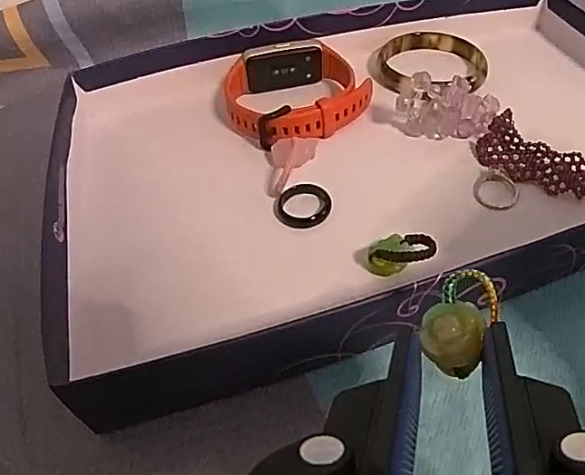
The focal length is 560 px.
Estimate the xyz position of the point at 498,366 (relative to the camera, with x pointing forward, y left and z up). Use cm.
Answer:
(10.1, -3.9, -2.6)

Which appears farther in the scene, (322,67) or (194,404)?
(322,67)

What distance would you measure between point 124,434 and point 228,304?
2.43 inches

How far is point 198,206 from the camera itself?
0.24m

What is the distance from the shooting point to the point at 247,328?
19.7 cm

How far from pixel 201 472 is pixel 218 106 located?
0.617ft

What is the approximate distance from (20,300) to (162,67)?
144mm

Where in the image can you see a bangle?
[431,58]

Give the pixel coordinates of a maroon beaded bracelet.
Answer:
(538, 160)

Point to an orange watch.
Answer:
(293,97)

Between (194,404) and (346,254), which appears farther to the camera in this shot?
(346,254)

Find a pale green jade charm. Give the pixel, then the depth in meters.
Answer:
[449, 339], 0.123 meters

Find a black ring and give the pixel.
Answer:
[304,206]

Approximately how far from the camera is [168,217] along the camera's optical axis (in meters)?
0.24

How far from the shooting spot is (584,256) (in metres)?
0.19

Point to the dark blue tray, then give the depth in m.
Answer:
(225, 373), 0.168 m

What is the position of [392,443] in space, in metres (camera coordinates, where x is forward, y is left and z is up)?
(0.086, -0.015, -0.034)

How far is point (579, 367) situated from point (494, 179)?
97 mm

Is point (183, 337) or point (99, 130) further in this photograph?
point (99, 130)

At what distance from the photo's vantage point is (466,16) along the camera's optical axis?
0.31 metres

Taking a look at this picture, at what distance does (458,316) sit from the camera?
12.6 cm

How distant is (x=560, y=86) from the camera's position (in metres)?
0.28

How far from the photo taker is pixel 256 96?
29.2cm
